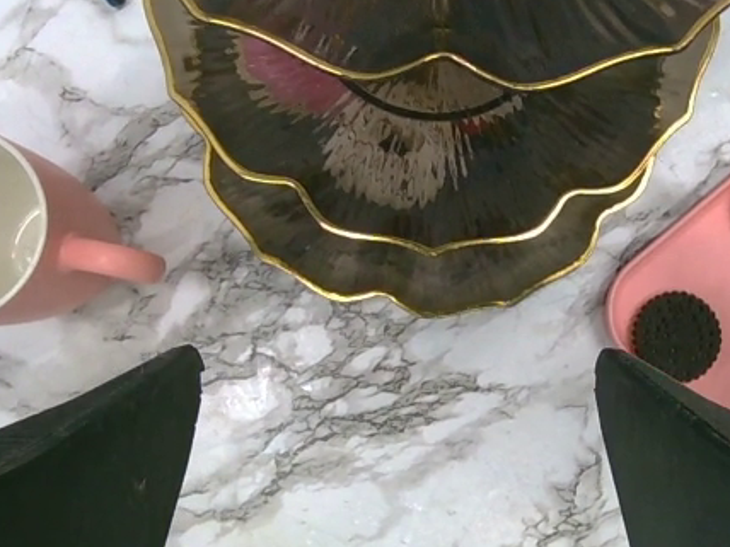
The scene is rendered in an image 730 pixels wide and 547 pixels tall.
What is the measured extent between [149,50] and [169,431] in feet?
1.01

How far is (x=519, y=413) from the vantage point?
1.176 feet

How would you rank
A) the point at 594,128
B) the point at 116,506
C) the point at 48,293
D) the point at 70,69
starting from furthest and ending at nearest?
the point at 70,69 → the point at 48,293 → the point at 594,128 → the point at 116,506

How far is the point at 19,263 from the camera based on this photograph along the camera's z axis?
1.223 ft

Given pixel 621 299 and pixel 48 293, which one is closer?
pixel 48 293

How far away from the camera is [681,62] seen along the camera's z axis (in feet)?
0.76

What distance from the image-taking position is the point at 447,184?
23.9 centimetres

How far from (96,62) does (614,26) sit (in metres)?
0.34

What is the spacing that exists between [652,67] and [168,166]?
25.8 centimetres

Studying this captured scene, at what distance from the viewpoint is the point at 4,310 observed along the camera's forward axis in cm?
28.2

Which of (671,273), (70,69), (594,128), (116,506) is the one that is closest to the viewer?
(116,506)

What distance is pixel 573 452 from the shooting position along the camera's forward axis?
0.35 m

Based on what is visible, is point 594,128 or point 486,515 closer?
point 594,128

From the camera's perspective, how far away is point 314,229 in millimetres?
352

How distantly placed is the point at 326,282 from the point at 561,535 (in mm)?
187

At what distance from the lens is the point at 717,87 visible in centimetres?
36.4

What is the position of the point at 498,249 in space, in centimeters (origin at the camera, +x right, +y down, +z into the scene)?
(7.0, -1.2, 34.4)

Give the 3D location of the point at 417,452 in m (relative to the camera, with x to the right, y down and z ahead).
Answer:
(0.029, 0.097, 0.361)

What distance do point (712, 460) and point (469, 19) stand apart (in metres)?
0.09

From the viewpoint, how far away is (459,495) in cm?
35.7

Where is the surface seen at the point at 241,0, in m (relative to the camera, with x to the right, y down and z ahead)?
(-0.022, -0.049, 0.122)

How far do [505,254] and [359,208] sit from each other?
0.13 m

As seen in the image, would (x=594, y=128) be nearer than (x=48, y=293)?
Yes
